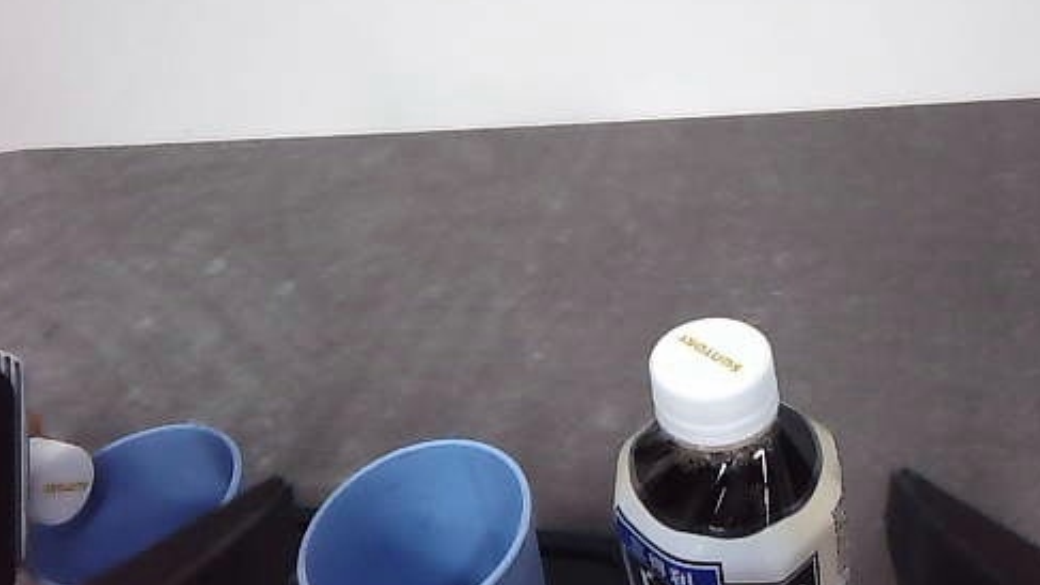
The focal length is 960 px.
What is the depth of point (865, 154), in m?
0.684
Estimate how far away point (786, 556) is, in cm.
23.3
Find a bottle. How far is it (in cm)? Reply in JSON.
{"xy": [731, 481], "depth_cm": 23.5}
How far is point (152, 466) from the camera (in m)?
0.394
